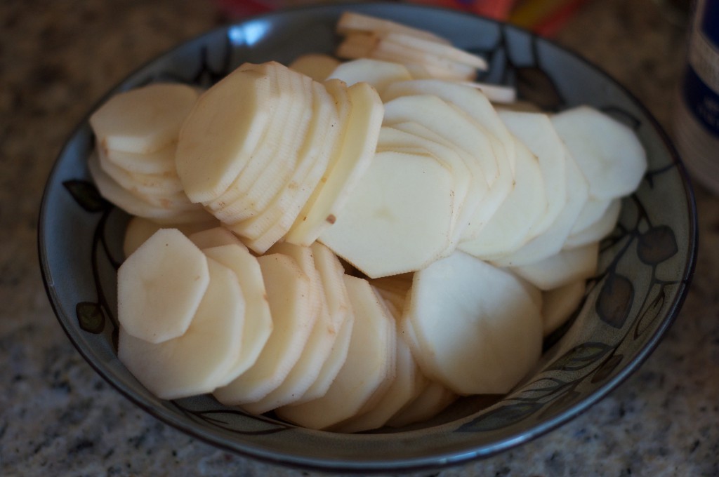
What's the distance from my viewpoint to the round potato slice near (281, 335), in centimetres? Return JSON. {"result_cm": 45.2}
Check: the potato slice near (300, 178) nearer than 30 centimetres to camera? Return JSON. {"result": false}
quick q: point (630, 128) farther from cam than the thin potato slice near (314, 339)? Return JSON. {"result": true}
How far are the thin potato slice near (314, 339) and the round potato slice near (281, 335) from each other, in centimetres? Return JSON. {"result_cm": 1.3}
